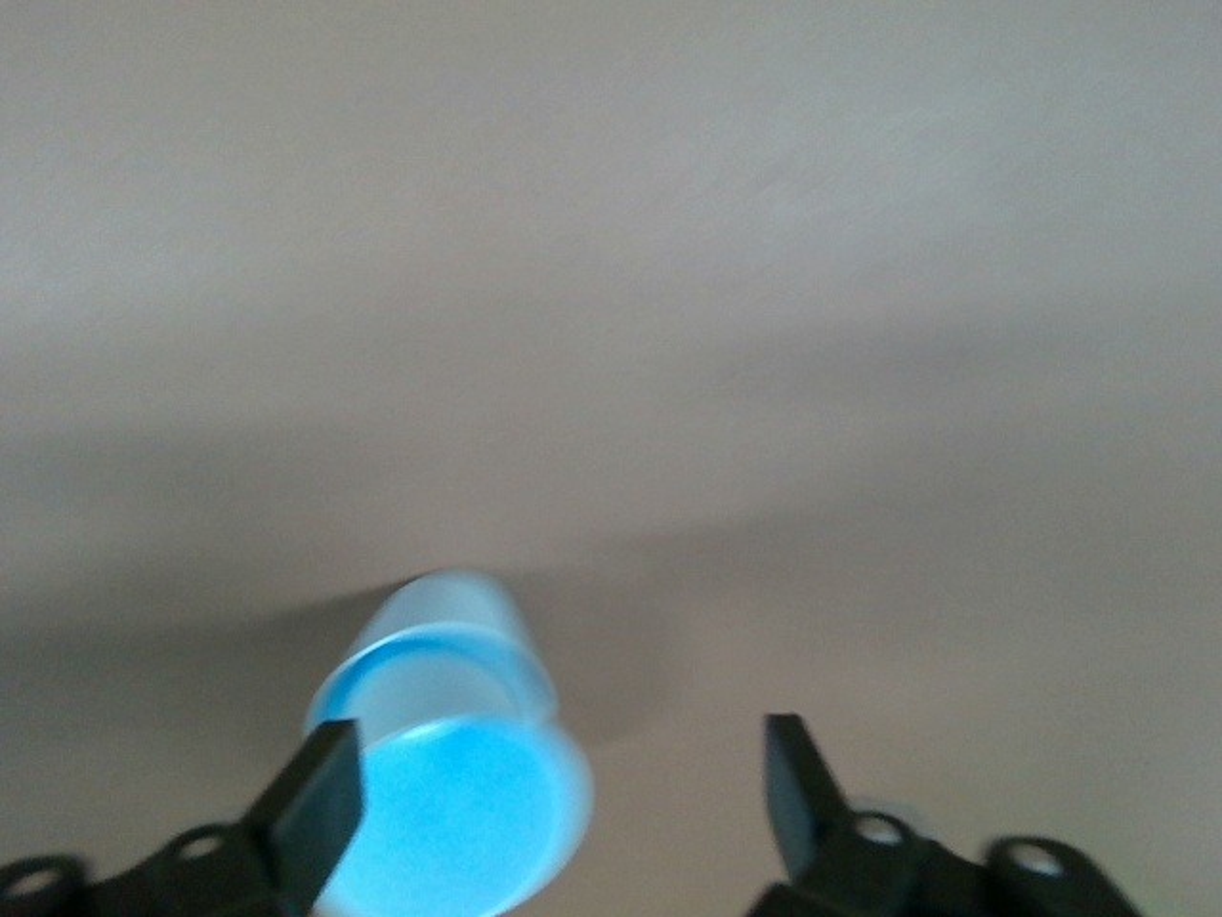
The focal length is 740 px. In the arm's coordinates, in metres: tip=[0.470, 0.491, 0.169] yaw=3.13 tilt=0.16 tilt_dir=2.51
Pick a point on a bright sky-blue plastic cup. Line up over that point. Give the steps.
Bright sky-blue plastic cup: pixel (478, 784)
Going straight down, the gripper lands at: (539, 521)
Offset right in the image ≈ -0.023 m
Offset up in the image ≈ -0.036 m
Image right, in the arm's axes = (cos(yaw), sin(yaw)) = (cos(3.13), sin(3.13)) = (-1.000, 0.012)
Image up, in the arm's axes = (-sin(yaw), cos(yaw)) = (-0.012, -1.000)
Move = offset right × image right + offset up × image up = -0.023 × (-1.000, 0.012) + (-0.036) × (-0.012, -1.000) = (0.023, 0.036) m
New position = tip + move = (0.470, 0.491) + (0.023, 0.036) = (0.493, 0.527) m
Length of the move = √(0.023² + 0.036²) = 0.043 m
Lined up already (within 0.02 m)? 0.043 ≥ 0.02, so no
